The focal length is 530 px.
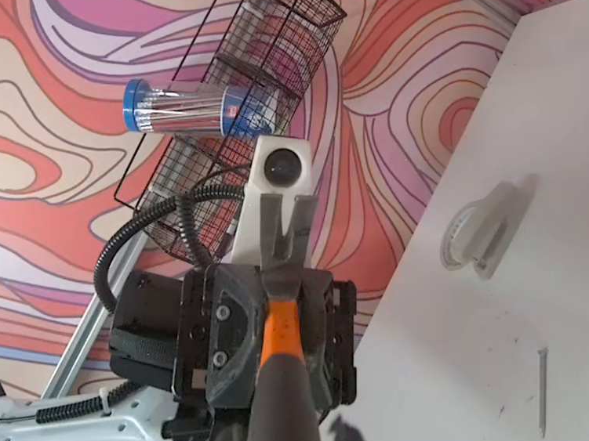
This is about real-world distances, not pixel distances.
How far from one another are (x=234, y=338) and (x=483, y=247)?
42.5 cm

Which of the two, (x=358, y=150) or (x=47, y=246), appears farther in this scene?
(x=358, y=150)

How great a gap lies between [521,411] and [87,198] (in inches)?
23.13

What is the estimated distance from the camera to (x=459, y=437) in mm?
547

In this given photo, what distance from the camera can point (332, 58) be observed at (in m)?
0.79

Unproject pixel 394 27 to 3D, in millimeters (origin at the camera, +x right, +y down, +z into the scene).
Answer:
(158, -289, 807)

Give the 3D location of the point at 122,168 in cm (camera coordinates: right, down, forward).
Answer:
(-24.4, -7.4, 74.8)

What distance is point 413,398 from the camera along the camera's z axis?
0.65 m

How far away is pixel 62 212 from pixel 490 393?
0.58 metres

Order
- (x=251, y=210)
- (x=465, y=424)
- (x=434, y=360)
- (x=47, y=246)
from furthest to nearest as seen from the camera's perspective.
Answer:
(x=47, y=246)
(x=434, y=360)
(x=465, y=424)
(x=251, y=210)

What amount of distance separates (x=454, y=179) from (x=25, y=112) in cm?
61.2

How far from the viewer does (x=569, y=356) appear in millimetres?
464

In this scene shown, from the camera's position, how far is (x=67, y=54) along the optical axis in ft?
2.33

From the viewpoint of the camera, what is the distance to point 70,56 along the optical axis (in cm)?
71.1

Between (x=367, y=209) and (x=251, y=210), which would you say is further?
(x=367, y=209)

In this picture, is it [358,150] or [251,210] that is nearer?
[251,210]

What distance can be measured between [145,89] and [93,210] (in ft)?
0.61

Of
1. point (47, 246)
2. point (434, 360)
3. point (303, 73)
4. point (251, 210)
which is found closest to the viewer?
point (251, 210)

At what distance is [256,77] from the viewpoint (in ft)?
2.11

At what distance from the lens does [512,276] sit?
0.57 meters

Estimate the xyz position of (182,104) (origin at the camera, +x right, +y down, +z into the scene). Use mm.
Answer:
(-143, -141, 662)

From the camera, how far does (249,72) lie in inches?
27.92

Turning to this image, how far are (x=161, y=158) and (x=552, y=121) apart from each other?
1.699ft
